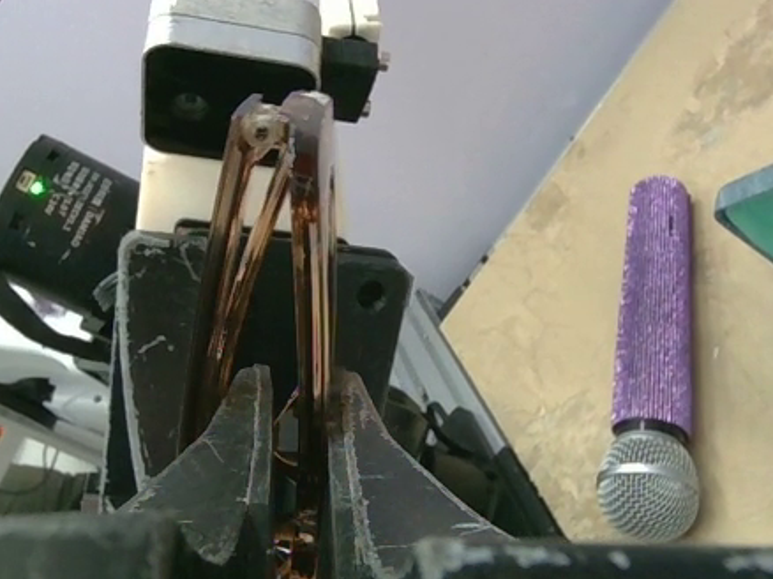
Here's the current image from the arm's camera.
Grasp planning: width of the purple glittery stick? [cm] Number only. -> 3.9
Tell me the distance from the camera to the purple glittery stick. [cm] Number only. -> 43.2
